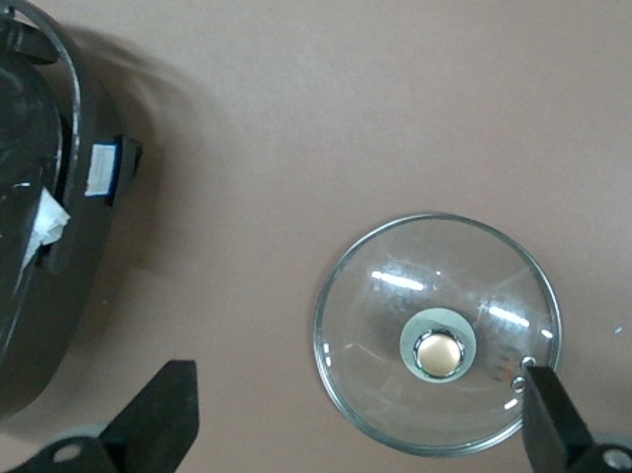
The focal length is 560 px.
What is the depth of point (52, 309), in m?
0.46
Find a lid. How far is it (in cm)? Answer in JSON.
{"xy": [435, 312], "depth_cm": 51.3}
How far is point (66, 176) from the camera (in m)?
0.42
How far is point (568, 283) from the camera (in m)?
0.54
